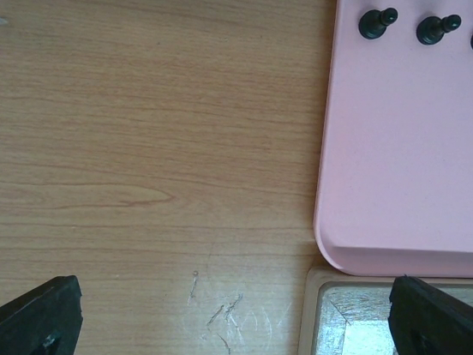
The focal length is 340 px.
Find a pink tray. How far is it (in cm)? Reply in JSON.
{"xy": [414, 192], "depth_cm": 21.4}
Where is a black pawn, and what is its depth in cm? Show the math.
Position in the image: (374, 22)
Edge pixels: (359, 25), (394, 22)
Size in the image = √((394 - 359)² + (25 - 22)²) = 35 px
Actual size ≈ 2.0 cm
Depth = focal length · actual size / size in the image = 340 · 2.0 / 35 = 19.4 cm
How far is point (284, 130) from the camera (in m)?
0.202
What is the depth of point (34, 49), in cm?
18.0
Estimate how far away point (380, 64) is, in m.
0.199
